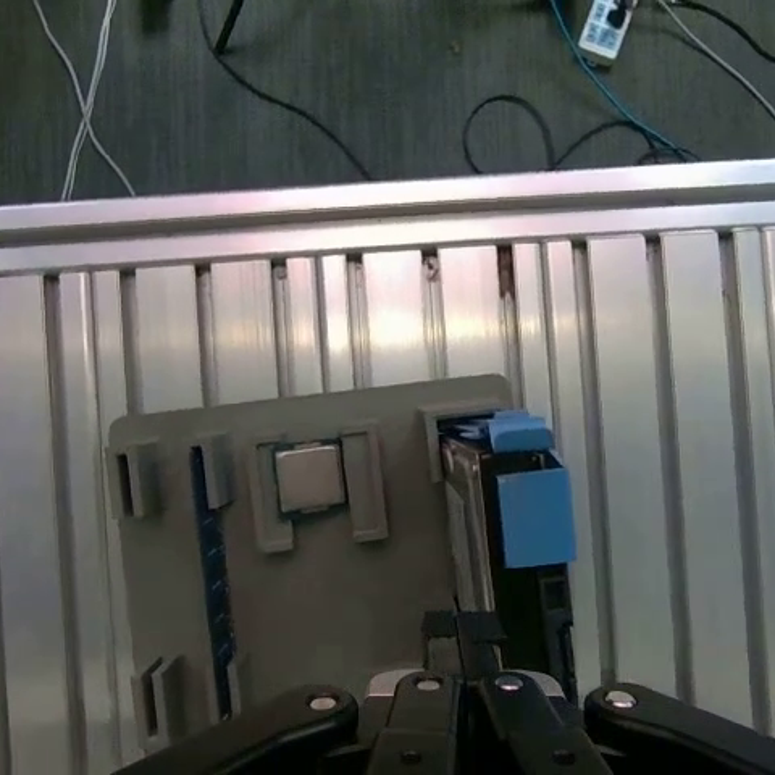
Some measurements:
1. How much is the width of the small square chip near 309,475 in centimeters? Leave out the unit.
3.1
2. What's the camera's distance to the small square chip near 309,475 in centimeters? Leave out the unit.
31.6
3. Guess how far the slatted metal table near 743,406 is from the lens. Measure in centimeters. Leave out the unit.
34.3
